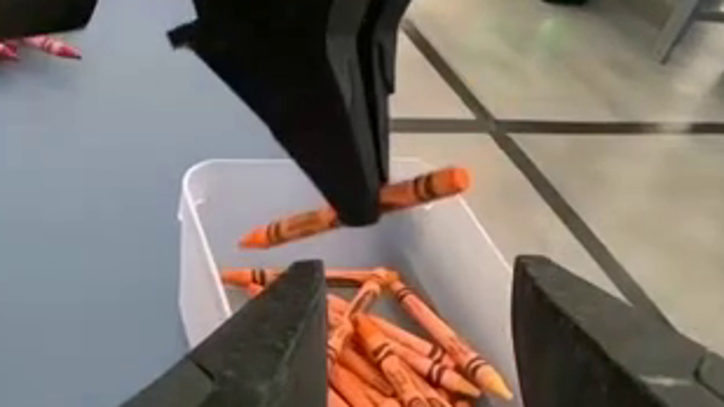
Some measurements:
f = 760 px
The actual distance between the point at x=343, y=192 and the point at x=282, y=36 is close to five centimetres.
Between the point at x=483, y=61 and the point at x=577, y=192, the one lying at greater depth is the point at x=483, y=61.
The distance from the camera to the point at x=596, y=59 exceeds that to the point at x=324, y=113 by two hundred seventy-one centimetres.
